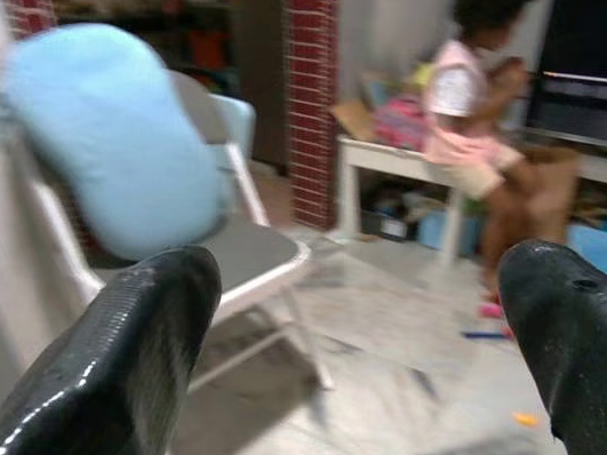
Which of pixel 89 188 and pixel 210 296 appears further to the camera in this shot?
pixel 89 188

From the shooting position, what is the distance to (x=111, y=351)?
6.2cm

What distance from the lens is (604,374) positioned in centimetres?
6.5

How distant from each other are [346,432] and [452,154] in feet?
2.811

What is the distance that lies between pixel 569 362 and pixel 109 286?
76mm

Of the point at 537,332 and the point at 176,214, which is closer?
the point at 537,332

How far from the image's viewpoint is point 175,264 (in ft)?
0.275

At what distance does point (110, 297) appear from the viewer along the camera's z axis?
2.85 inches

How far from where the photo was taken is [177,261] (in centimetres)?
8.7

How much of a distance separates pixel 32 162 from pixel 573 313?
3.133ft

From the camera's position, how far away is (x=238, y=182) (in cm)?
111.5

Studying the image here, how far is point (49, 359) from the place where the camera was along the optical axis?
0.063 metres

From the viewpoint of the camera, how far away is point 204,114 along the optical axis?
1.049 m

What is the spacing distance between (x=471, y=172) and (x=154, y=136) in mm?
913

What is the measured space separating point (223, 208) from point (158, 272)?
37.35 inches

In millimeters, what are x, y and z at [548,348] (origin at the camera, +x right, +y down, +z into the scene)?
(44, 22, 80)

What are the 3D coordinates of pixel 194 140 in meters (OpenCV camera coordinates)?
(-0.217, -0.175, 0.956)

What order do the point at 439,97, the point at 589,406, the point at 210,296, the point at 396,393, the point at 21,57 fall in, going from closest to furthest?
the point at 589,406, the point at 210,296, the point at 21,57, the point at 396,393, the point at 439,97

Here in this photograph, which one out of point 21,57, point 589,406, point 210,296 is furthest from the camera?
point 21,57

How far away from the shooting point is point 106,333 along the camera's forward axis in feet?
0.212

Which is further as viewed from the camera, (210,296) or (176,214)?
(176,214)

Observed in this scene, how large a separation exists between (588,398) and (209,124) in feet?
3.445

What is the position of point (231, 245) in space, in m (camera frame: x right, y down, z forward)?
(-0.147, 0.037, 0.970)
